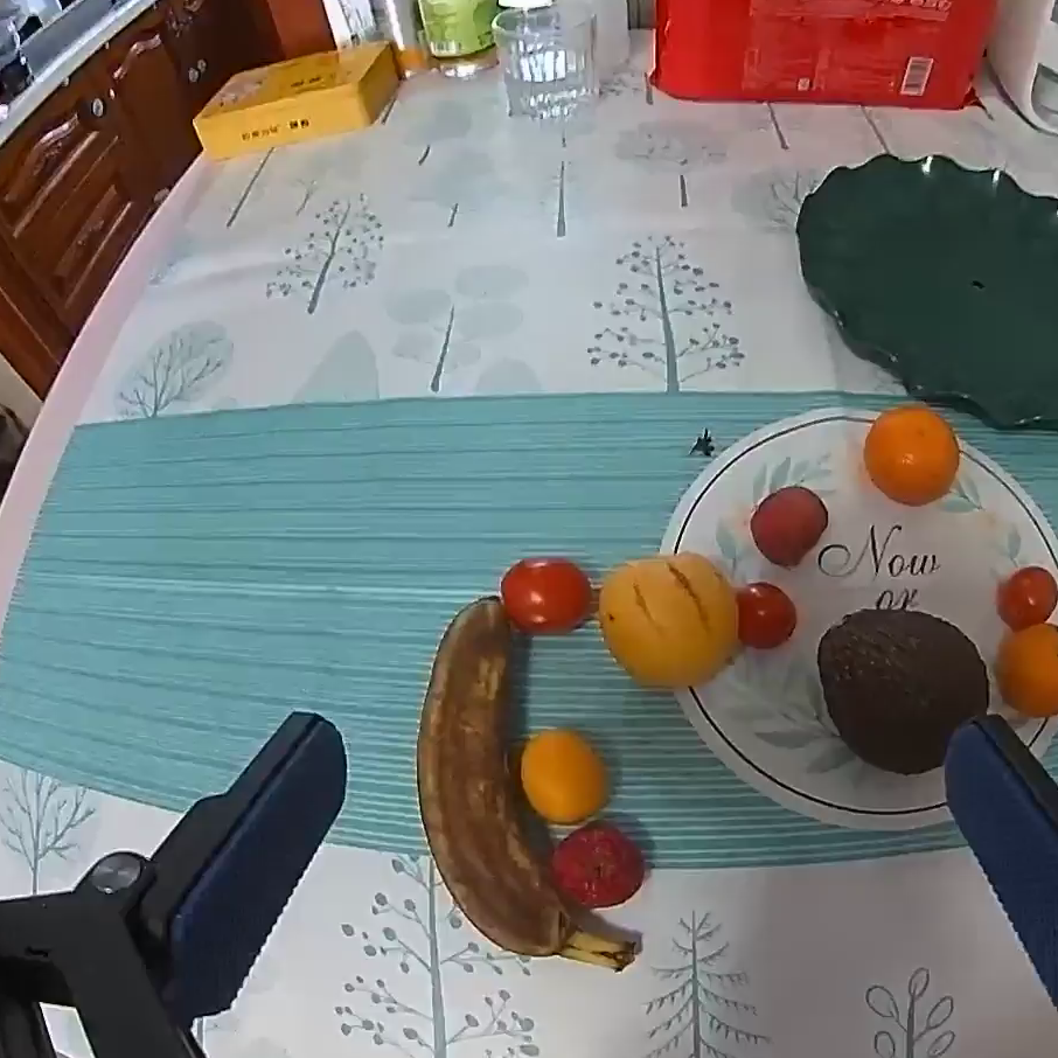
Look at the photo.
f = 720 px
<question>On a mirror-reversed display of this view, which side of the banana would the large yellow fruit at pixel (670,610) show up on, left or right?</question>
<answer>Left.</answer>
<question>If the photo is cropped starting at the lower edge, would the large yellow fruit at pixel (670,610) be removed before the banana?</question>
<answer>No.</answer>
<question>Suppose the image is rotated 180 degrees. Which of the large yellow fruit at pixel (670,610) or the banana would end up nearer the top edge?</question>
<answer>The banana.</answer>
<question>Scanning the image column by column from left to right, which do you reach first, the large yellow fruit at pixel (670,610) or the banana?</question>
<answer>The banana.</answer>
